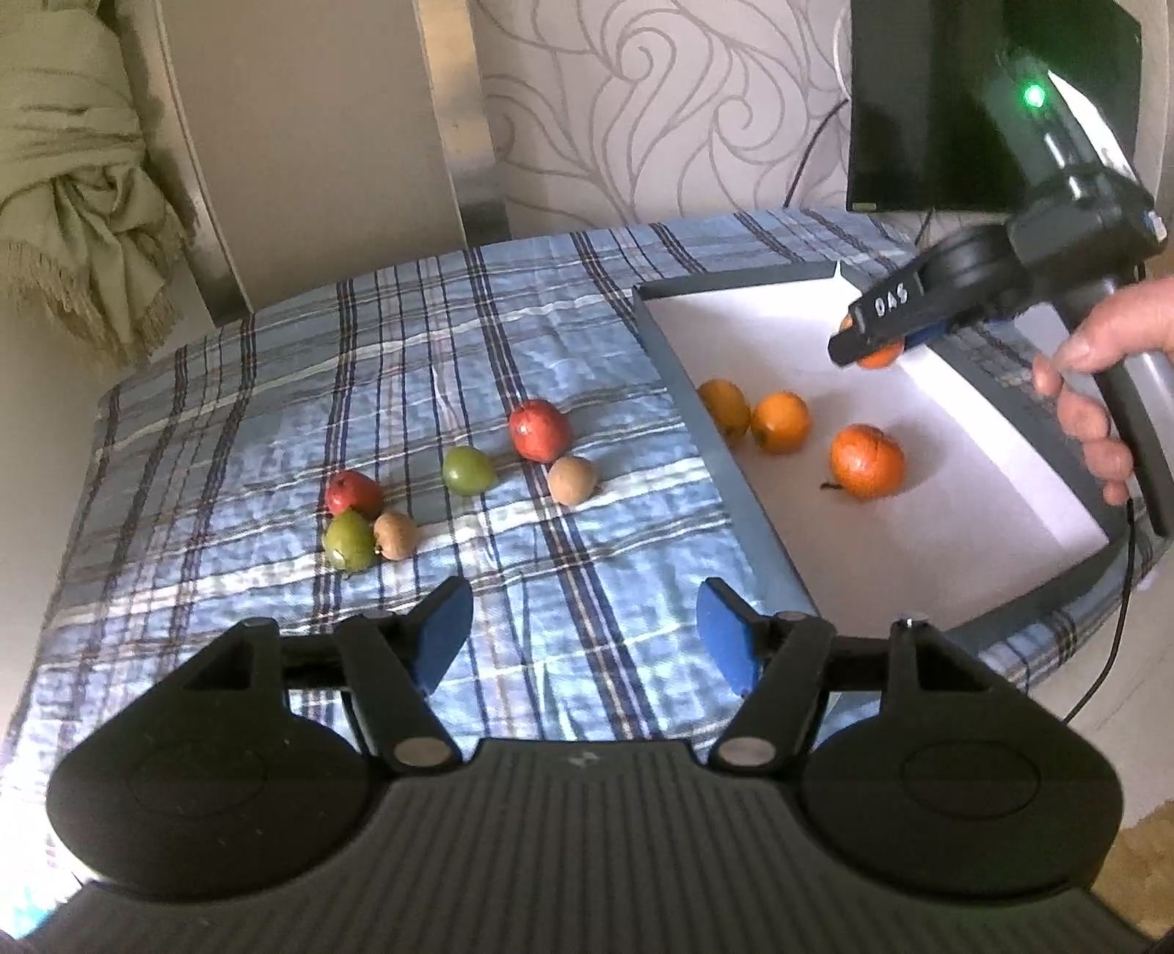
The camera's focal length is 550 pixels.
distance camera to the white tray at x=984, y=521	22 centimetres
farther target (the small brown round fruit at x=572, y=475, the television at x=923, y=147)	the television
